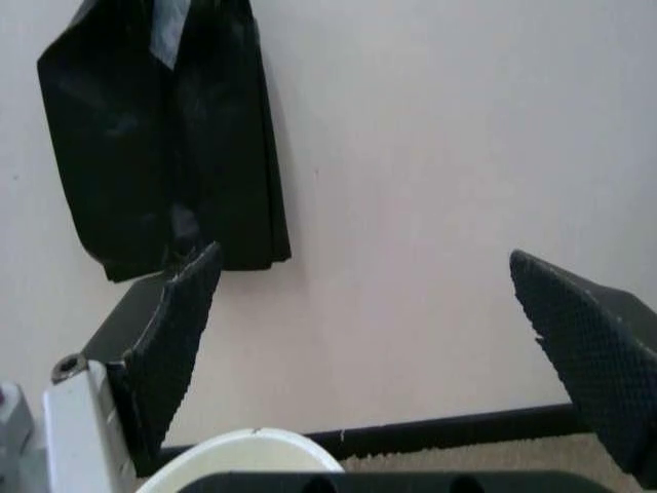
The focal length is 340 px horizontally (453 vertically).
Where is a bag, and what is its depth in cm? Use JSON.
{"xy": [165, 151], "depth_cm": 47.5}
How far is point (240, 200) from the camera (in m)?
0.485
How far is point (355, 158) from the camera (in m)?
0.527
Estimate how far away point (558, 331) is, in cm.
9.3
